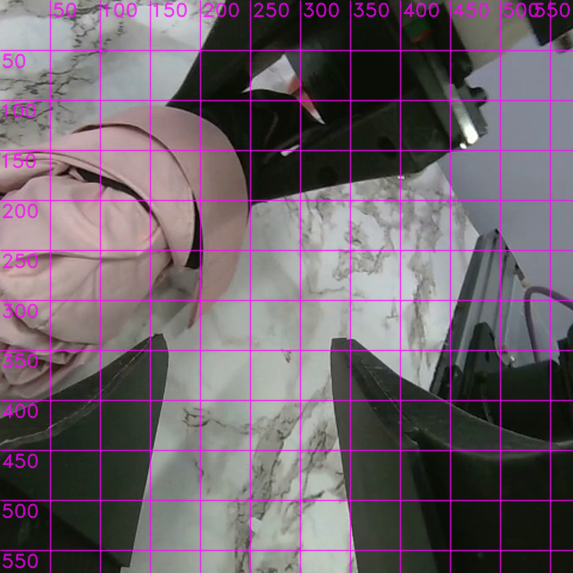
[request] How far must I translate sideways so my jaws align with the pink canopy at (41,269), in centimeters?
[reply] 4.9 centimeters to the left
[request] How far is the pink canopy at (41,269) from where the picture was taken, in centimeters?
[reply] 11.1 centimeters
